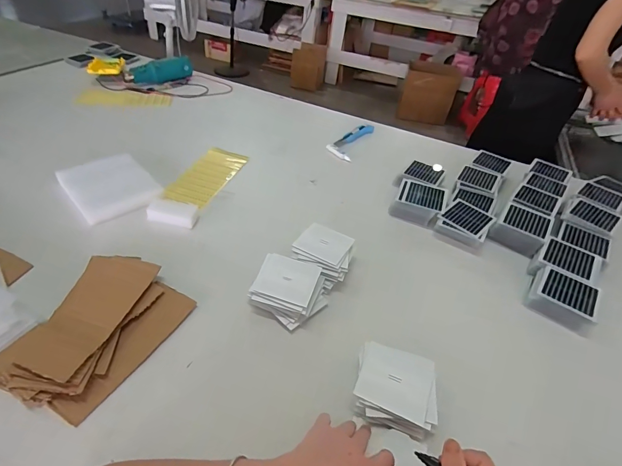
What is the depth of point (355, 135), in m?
1.100
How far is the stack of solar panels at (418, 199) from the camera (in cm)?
82.6
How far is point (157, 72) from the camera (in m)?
1.298
